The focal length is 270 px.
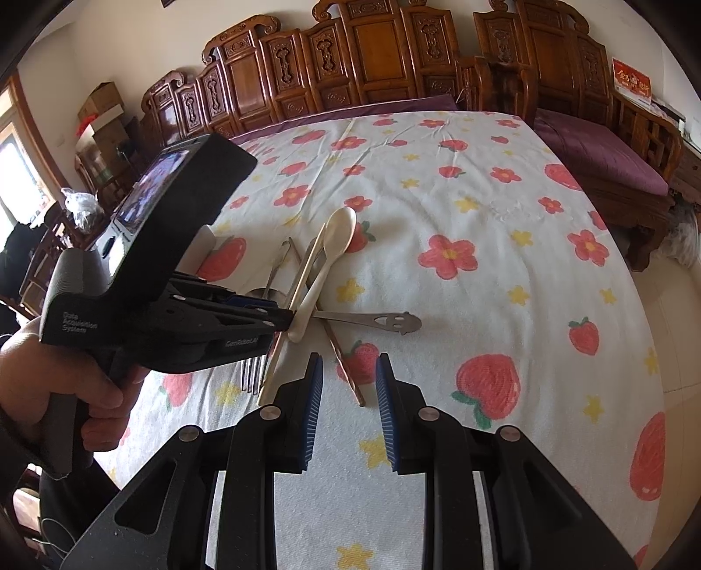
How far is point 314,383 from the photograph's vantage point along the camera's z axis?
101mm

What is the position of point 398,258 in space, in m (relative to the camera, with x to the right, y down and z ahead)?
(0.047, -0.036, 0.250)

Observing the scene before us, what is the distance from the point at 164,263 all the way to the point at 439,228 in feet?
0.812

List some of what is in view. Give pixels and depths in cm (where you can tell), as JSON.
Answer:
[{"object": "brown chopstick", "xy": [345, 373], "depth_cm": 19.3}, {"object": "purple-cushioned bench", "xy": [604, 162]}, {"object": "fork", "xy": [252, 376], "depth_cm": 21.0}]

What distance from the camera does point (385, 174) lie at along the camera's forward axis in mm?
347

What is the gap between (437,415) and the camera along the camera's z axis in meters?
0.077

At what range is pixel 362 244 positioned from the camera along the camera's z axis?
27.3cm

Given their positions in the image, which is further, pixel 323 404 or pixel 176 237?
pixel 323 404

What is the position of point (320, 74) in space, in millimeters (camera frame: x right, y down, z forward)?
(-133, -1031, 942)

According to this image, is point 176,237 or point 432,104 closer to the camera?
point 176,237

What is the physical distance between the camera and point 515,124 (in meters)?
0.404

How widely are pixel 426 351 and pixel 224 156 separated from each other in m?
0.176

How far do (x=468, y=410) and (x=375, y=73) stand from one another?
1291 millimetres

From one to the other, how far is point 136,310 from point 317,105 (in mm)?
1345

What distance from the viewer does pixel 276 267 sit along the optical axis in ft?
0.926

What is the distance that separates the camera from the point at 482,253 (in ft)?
0.758

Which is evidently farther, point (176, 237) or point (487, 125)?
point (487, 125)

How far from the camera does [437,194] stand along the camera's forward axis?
29.7cm
